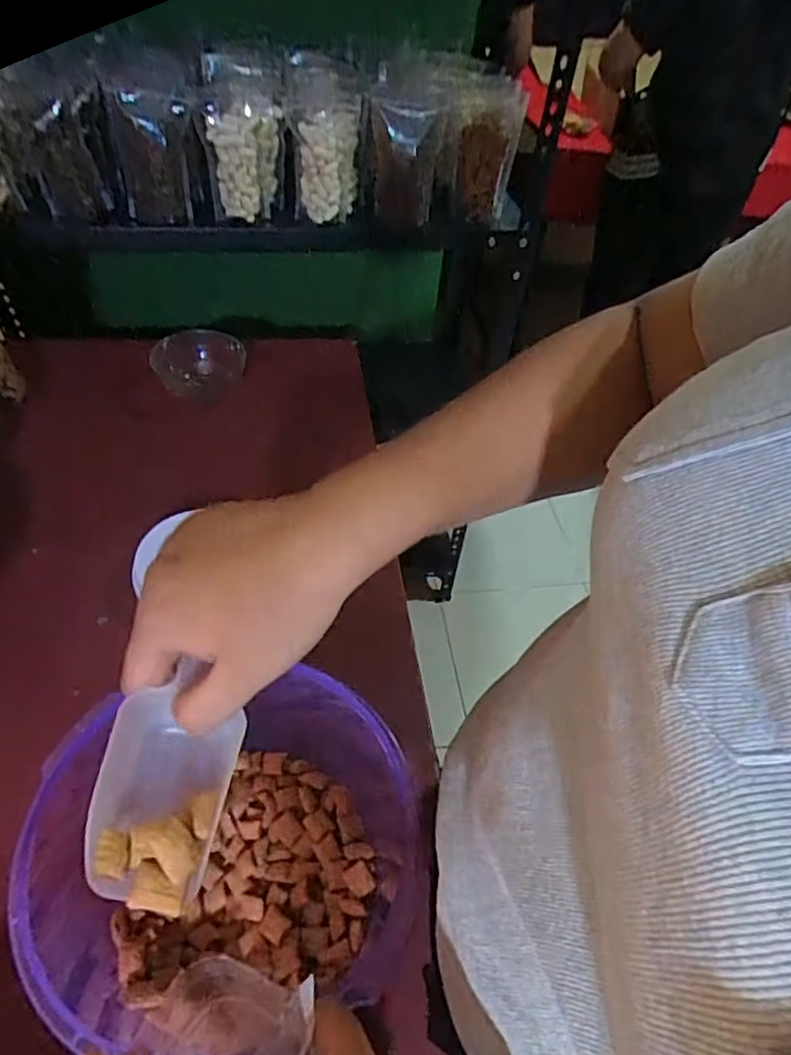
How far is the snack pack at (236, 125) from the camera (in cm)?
83.1
